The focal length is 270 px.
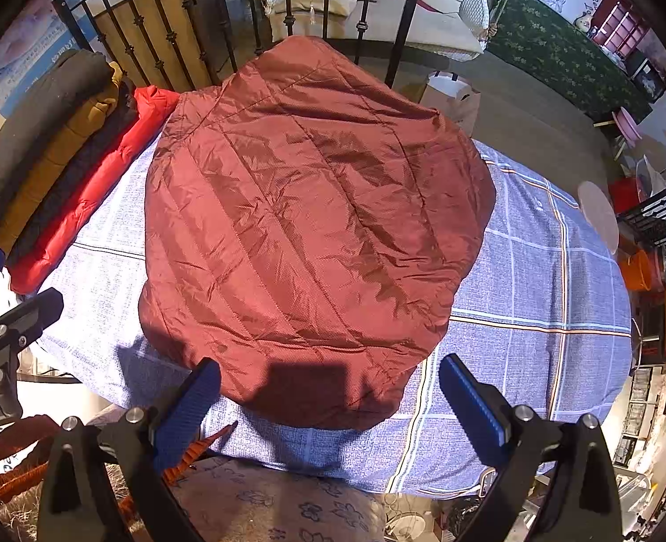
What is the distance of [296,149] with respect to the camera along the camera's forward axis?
31.0 centimetres

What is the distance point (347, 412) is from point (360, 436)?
0.075 m

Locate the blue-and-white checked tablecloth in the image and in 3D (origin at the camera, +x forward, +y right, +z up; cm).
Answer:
(552,289), at (41.9, 44.4, -3.3)

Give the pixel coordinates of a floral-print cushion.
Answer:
(277, 512)

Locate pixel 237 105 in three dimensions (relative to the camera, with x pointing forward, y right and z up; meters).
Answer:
(0.315, -0.133, 0.233)

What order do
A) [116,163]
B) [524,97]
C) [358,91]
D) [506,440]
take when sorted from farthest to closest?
1. [524,97]
2. [116,163]
3. [358,91]
4. [506,440]

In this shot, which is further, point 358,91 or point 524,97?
point 524,97

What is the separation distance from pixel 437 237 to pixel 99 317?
58.7 cm

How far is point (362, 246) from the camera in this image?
32.6cm

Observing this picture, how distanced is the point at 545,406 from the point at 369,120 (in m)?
0.573

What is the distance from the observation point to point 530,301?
415mm

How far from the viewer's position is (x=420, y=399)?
1.179 feet

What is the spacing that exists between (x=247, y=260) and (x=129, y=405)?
0.327 metres

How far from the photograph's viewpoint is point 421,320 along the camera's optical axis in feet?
1.077

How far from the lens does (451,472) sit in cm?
32.5

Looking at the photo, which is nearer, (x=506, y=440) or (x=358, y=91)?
(x=506, y=440)

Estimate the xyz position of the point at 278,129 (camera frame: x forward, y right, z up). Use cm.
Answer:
(31.2, -6.9, 18.1)

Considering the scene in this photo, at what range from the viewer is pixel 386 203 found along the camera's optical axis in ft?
1.040

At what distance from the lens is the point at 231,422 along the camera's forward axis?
333 millimetres
